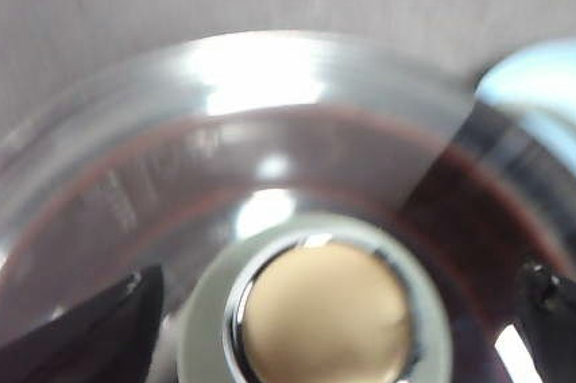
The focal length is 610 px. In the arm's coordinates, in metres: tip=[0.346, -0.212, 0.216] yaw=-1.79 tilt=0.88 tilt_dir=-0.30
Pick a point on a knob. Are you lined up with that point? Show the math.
Knob: at (321, 352)
Going straight down, the gripper lands at: (340, 287)
Offset right in the image ~ -0.003 m
Offset up in the image ~ -0.014 m
Image right, in the arm's axes = (cos(yaw), sin(yaw)) = (cos(-1.79), sin(-1.79)) = (-0.217, -0.976)
Image up, in the arm's axes = (-sin(yaw), cos(yaw)) = (0.976, -0.217)
Move = offset right * image right + offset up * image up = -0.003 * (-0.217, -0.976) + (-0.014) * (0.976, -0.217) = (-0.013, 0.006) m
Target = tip + move = (0.346, -0.212) + (-0.013, 0.006) = (0.333, -0.206) m
Length of the move = sqrt((-0.013)**2 + 0.006**2) = 0.014 m
Lined up (within 0.02 m)? 0.014 < 0.02, so yes
